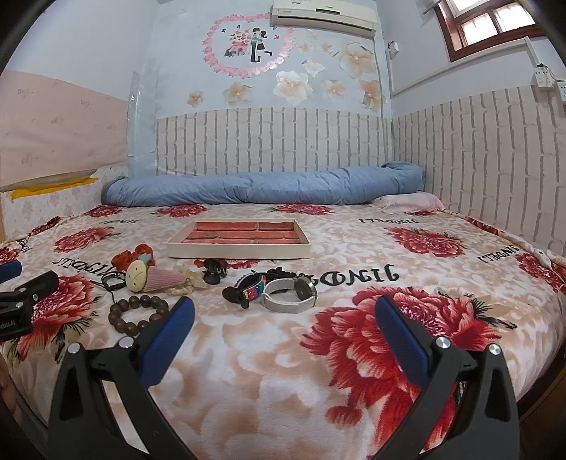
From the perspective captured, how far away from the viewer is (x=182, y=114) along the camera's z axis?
1312 mm

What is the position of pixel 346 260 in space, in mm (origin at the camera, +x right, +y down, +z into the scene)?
(135, 60, 452)

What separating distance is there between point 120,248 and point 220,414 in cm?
54.0

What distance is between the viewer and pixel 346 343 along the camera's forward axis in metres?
0.211

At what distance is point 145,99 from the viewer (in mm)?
1226

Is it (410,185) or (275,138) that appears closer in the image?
(410,185)

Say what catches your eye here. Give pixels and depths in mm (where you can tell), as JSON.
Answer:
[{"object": "brown bead bracelet", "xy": [136, 315]}, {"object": "white-strap watch", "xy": [290, 294], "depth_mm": 333}, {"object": "colourful-strap watch", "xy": [251, 288], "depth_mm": 303}]

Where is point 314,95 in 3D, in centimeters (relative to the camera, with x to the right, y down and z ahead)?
(21.8, -98.4, 133.3)

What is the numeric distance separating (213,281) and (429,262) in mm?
466

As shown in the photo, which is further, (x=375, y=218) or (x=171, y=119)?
(x=171, y=119)

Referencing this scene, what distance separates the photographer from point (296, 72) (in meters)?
1.274

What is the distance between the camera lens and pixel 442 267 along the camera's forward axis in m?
0.387

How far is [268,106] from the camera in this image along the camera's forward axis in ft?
4.418

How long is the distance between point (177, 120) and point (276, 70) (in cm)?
81.4

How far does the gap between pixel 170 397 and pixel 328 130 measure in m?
1.608

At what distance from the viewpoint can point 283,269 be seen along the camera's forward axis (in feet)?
1.408

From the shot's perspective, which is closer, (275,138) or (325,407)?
(325,407)

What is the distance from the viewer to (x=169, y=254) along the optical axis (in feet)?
1.466
